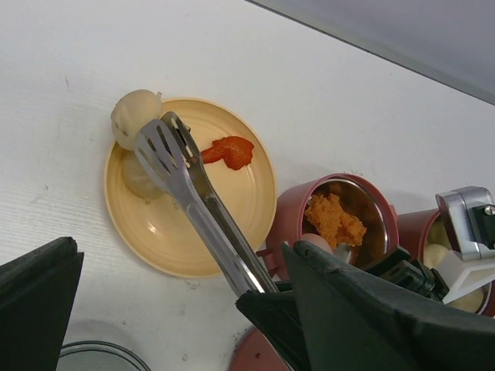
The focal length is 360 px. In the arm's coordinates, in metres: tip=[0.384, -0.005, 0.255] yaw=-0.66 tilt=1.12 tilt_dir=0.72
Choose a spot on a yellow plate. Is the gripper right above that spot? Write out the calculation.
Yellow plate: at (152, 225)
Where the gripper would land: (105, 265)
Offset right in the picture ≈ 0.046 m
Offset up in the picture ≈ 0.043 m
Picture right, in the arm's axes = (cos(yaw), sin(yaw)) = (cos(-0.66), sin(-0.66)) = (0.790, -0.613)
Picture up, in the arm's axes = (-sin(yaw), cos(yaw)) = (0.613, 0.790)
Move = offset right × picture right + offset up × picture up = 0.046 × (0.790, -0.613) + 0.043 × (0.613, 0.790) = (0.063, 0.006) m
New position = tip + move = (0.384, -0.005) + (0.063, 0.006) = (0.447, 0.001) m
Length of the move = √(0.063² + 0.006²) = 0.063 m
Lined up (within 0.02 m)? 0.063 ≥ 0.02, so no
